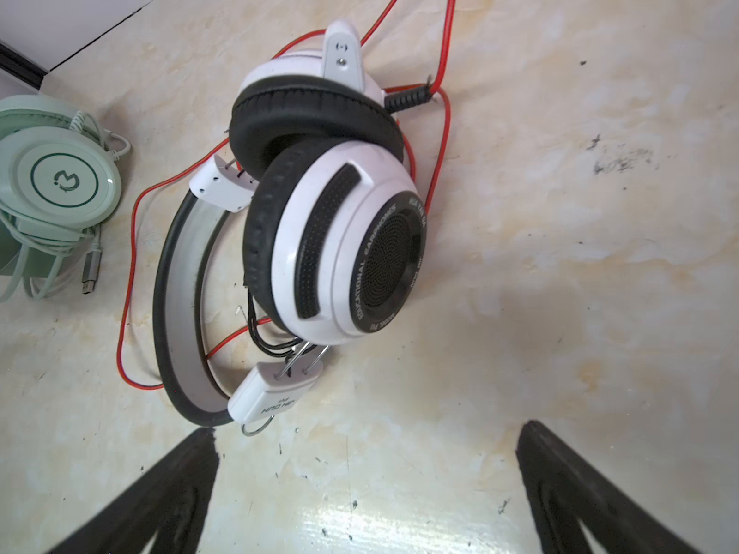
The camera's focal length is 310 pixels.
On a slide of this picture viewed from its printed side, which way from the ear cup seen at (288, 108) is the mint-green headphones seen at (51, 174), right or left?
left
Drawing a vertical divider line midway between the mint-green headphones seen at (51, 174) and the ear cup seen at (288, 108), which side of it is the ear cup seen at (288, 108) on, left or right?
right
